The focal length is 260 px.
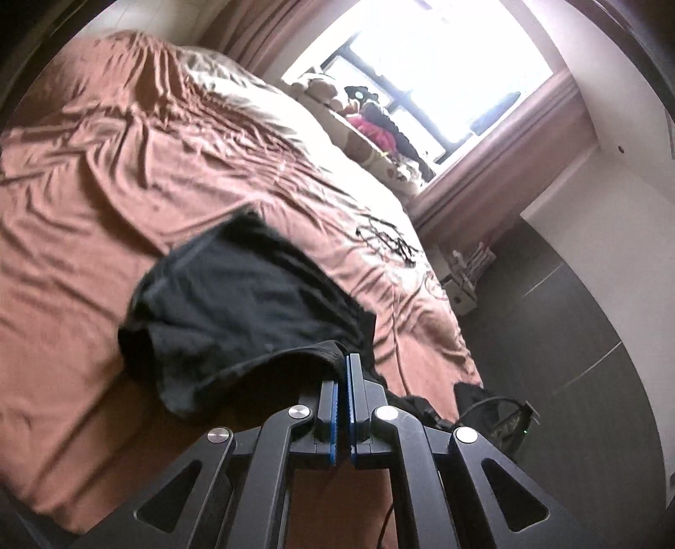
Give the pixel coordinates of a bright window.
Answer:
(443, 68)

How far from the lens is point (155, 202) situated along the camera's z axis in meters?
0.323

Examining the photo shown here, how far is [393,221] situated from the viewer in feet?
3.544

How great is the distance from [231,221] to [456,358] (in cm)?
69.9

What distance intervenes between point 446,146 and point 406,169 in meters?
1.105

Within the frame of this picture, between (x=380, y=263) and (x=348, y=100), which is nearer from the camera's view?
(x=380, y=263)

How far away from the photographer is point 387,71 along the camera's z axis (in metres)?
1.698

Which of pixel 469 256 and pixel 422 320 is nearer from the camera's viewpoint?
pixel 422 320

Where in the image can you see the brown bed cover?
[85, 178]

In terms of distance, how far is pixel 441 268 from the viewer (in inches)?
63.61

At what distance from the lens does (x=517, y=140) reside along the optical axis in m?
1.228

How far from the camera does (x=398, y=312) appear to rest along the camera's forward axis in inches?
24.43

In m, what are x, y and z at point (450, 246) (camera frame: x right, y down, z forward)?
(0.846, -0.345, 1.824)

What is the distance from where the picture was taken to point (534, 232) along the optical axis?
1.569m

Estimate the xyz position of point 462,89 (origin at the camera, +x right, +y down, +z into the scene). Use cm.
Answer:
(119.0, -196.0, 171.4)

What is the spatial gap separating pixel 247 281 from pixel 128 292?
0.174m

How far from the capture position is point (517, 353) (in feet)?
4.417

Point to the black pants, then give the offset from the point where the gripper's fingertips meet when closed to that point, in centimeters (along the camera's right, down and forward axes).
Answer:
(249, 304), offset (-11.9, -1.8, 20.2)

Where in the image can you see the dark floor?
(569, 320)

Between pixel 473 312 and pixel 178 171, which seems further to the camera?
pixel 473 312

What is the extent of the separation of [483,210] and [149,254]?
1967 millimetres
